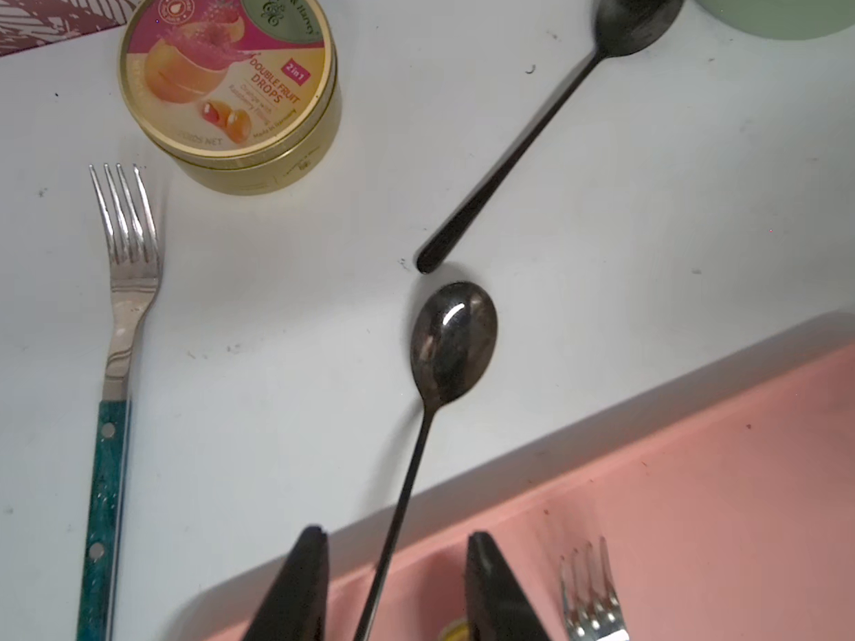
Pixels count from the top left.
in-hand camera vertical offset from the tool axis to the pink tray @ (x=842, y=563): down 11 cm
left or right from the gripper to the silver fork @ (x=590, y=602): right
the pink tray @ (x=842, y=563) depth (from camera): 20 cm
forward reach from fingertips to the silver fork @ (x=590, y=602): 6 cm
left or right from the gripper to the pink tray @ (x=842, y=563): right
